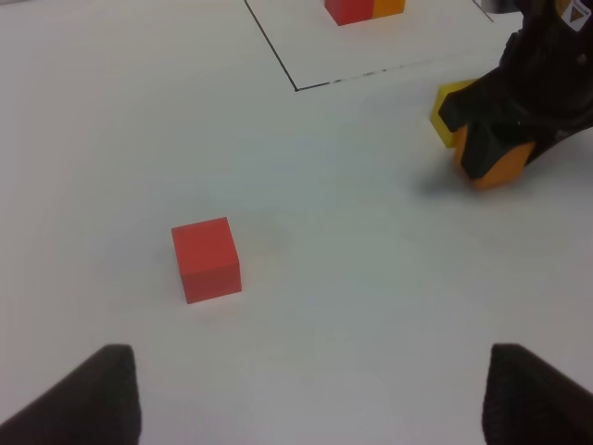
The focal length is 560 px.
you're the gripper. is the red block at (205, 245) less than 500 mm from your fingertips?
Yes
